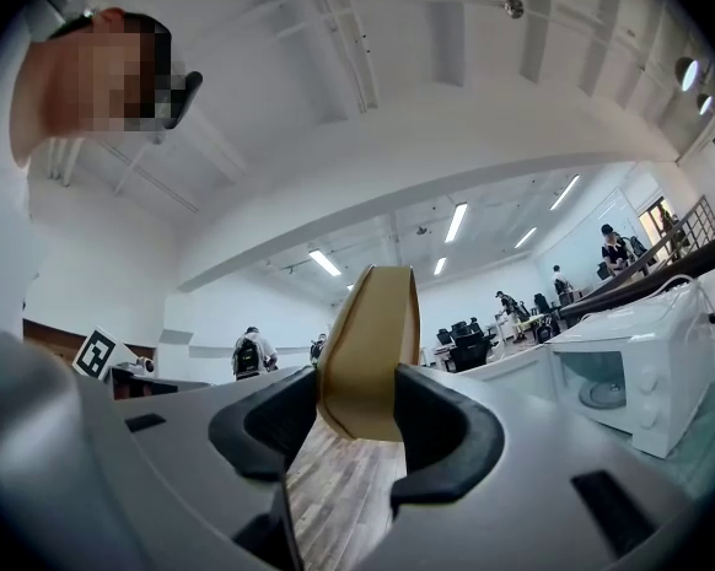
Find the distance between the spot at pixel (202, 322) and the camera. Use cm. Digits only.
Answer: 209.8
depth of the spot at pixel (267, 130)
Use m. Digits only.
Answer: 1.606
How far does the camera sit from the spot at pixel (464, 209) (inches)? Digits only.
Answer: 106.3
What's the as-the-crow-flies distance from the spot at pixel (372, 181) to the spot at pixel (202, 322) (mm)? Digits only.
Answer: 2728
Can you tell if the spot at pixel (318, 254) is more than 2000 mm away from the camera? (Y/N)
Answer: Y.
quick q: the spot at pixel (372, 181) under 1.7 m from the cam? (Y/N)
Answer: Y.
